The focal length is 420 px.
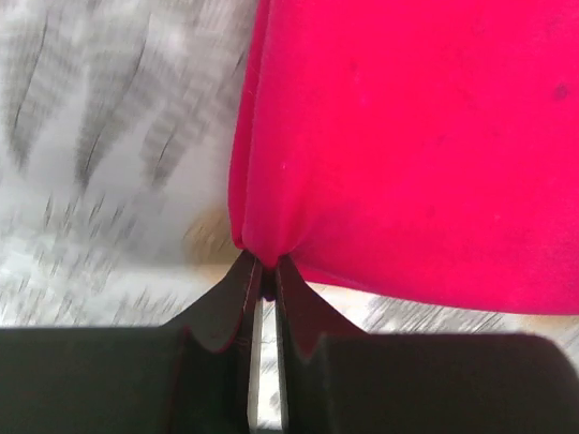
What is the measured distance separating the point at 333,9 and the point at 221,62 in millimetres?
32

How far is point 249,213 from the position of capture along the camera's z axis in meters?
0.132

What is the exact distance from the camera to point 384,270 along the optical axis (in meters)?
0.155

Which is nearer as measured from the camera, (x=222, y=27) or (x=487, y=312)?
(x=222, y=27)

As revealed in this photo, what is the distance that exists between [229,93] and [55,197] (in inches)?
2.55

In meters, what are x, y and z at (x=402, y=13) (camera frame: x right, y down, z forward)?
(0.029, -0.053, 0.108)

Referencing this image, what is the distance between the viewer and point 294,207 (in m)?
0.134

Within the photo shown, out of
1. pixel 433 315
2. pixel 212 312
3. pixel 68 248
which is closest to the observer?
pixel 212 312

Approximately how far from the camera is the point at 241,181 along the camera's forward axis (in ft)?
0.423

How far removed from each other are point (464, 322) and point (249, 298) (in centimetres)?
12.2

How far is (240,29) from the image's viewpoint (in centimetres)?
10.7

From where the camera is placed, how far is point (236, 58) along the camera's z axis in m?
0.112

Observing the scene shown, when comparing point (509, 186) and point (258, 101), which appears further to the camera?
point (509, 186)

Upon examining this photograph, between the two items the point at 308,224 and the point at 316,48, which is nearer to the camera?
the point at 316,48

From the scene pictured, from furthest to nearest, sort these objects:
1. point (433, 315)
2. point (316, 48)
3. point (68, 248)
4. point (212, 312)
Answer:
point (433, 315) → point (68, 248) → point (316, 48) → point (212, 312)

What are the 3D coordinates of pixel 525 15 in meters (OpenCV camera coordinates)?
(0.063, -0.054, 0.112)

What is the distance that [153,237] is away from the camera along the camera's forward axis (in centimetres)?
14.2

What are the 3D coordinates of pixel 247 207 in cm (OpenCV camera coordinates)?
(-1.3, -0.3, 13.2)

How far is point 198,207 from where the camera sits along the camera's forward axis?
13.7cm

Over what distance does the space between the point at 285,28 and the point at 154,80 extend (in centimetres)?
3.8

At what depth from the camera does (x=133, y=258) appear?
146 millimetres

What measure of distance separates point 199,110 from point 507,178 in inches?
3.96
